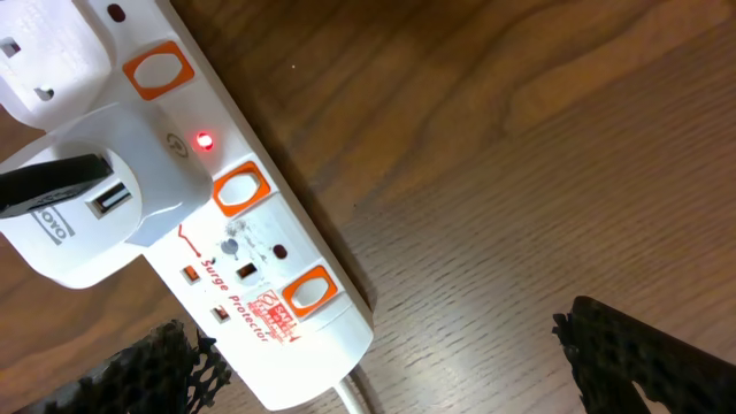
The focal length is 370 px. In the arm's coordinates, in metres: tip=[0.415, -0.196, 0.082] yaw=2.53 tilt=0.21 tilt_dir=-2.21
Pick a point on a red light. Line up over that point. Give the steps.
Red light: at (205, 142)
Going straight down, the gripper lands at: (364, 238)
Gap right in the picture ≈ -0.062 m
Gap up in the picture ≈ 0.047 m
Picture right, in the arm's axes = (cos(yaw), sin(yaw)) = (cos(2.53), sin(2.53)) = (-0.819, 0.574)
Picture up, in the arm's axes = (-sin(yaw), cos(yaw)) = (-0.574, -0.819)
Move = gap right × picture right + gap up × picture up = -0.062 × (-0.819, 0.574) + 0.047 × (-0.574, -0.819) = (0.024, -0.074) m
Target = tip + move = (0.415, -0.196) + (0.024, -0.074) = (0.439, -0.270) m
Distance to move = √(0.024² + (-0.074)²) = 0.078 m
Lined up before the move (within 0.02 m)? 0.078 ≥ 0.02, so no
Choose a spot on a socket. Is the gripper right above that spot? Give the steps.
Socket: at (247, 246)
Going straight down, the gripper lands at: (364, 238)
Gap right in the picture ≈ -0.048 m
Gap up in the picture ≈ 0.004 m
Picture right, in the arm's axes = (cos(yaw), sin(yaw)) = (cos(2.53), sin(2.53)) = (-0.819, 0.574)
Picture up, in the arm's axes = (-sin(yaw), cos(yaw)) = (-0.574, -0.819)
Move = gap right × picture right + gap up × picture up = -0.048 × (-0.819, 0.574) + 0.004 × (-0.574, -0.819) = (0.037, -0.031) m
Target = tip + move = (0.415, -0.196) + (0.037, -0.031) = (0.452, -0.227) m
Distance to move = √(0.037² + (-0.031)²) = 0.048 m
Lined up (within 0.02 m)? 0.048 ≥ 0.02, so no
